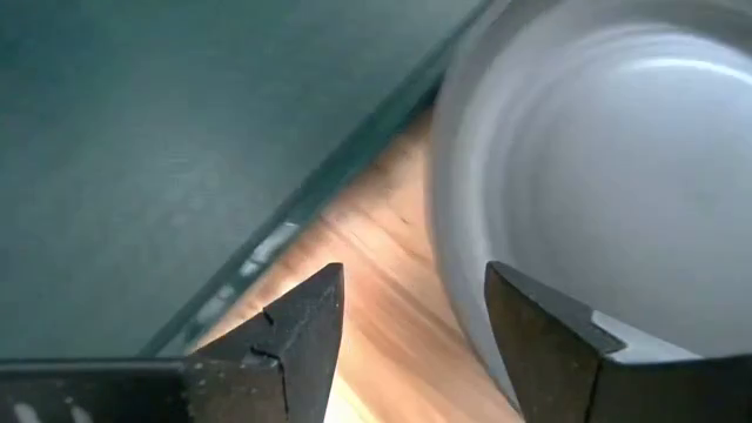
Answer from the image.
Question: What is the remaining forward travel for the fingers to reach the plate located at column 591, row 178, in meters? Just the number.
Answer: 0.070

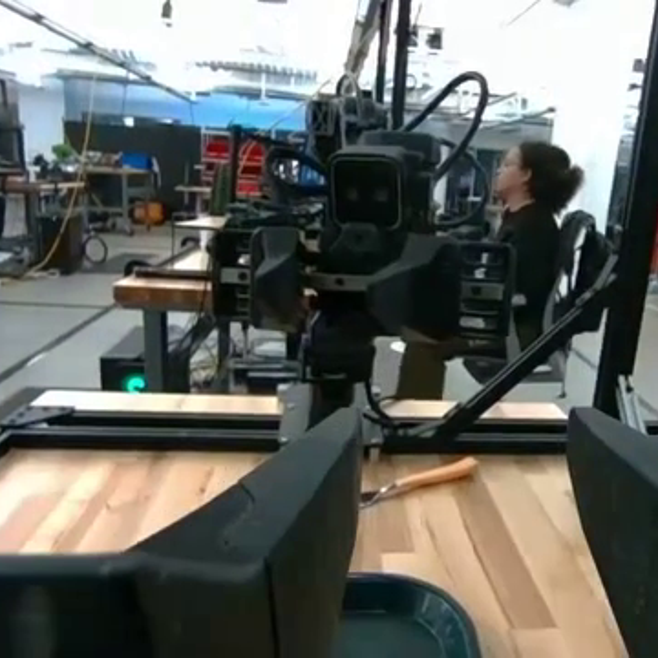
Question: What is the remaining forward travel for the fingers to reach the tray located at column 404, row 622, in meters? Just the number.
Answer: 0.256

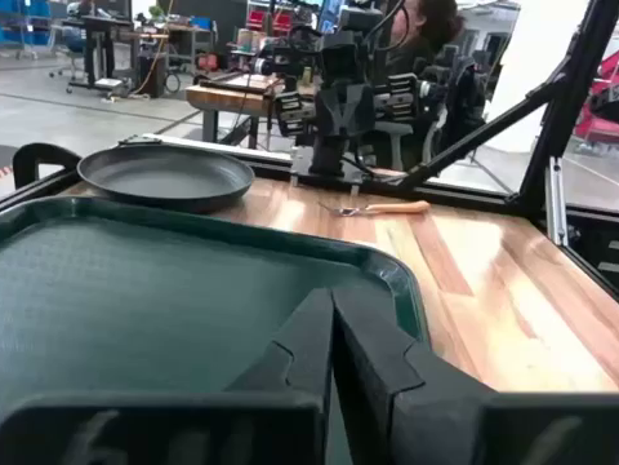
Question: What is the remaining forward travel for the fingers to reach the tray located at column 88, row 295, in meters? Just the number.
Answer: 0.238

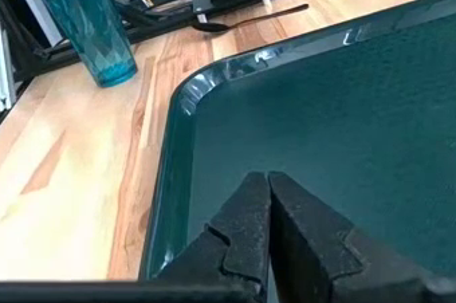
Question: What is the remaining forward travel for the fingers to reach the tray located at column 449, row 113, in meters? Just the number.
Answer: 0.217

